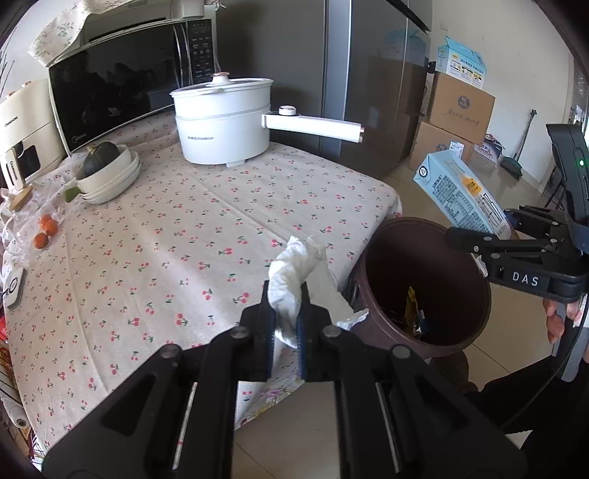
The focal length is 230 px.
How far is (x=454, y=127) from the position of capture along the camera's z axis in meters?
0.811

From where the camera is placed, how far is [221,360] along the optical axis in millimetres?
61

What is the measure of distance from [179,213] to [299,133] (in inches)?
17.90

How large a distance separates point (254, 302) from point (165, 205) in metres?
0.255

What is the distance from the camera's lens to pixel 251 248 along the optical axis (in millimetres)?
289

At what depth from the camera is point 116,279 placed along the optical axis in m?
0.251

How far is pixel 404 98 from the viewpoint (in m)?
0.728

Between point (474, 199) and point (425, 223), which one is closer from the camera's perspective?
point (474, 199)

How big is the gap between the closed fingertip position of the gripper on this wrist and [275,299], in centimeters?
3.0

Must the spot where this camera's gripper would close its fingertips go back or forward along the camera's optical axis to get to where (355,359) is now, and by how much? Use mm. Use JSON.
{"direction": "back", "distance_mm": 69}

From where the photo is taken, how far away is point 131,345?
0.188 metres

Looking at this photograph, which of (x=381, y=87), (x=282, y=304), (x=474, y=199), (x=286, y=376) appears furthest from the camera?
(x=381, y=87)

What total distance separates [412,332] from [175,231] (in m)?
0.517

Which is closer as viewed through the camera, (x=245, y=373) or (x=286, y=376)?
(x=245, y=373)

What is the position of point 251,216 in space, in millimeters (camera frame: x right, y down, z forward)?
(-50, -23, 338)

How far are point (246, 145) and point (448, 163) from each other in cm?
38.6

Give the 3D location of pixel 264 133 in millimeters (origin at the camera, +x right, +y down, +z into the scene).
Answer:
(-46, -217, 469)

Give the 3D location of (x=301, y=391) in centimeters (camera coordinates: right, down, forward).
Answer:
(3.7, 35.1, 40.6)

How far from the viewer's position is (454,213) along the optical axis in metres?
0.154

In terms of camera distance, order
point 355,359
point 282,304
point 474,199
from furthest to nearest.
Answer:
point 474,199 → point 282,304 → point 355,359

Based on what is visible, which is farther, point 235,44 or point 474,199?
point 235,44

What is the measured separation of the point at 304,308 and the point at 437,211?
1.026 m

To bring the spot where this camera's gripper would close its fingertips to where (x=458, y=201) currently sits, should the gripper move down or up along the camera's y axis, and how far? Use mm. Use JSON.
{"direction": "up", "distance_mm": 60}

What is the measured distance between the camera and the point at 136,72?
1.163ft

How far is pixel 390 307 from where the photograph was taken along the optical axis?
1.669ft

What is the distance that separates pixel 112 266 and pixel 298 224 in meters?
0.293

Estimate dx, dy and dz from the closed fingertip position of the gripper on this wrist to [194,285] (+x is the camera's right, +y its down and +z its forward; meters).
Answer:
(-0.106, 0.029, 0.117)
